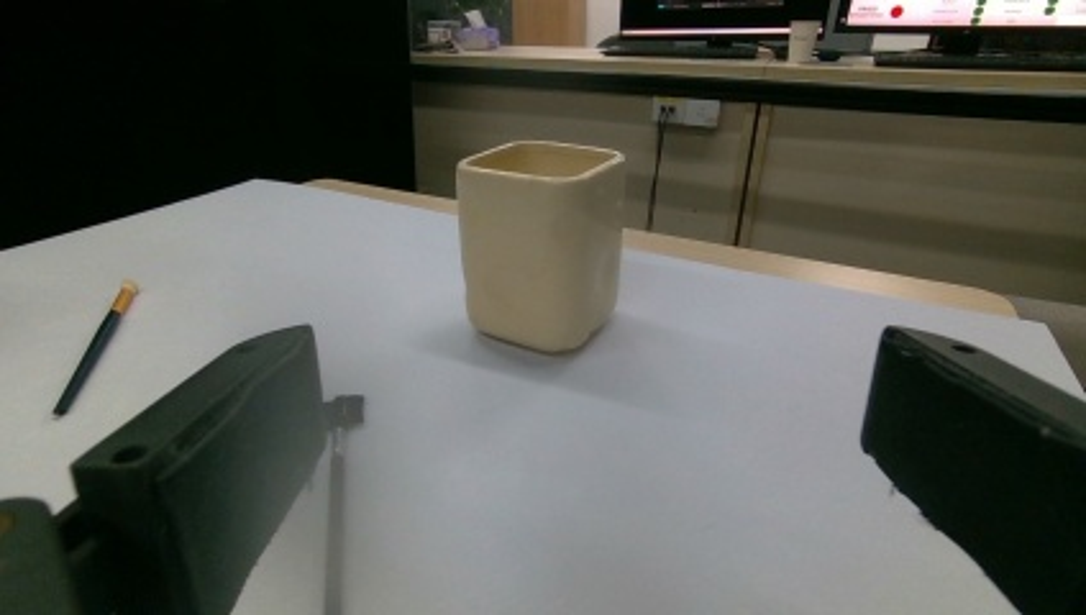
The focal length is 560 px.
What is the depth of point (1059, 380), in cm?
31.5
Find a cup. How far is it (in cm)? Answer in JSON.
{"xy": [541, 188], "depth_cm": 28.8}
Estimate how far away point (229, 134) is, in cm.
106.7
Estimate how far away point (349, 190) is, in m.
0.721
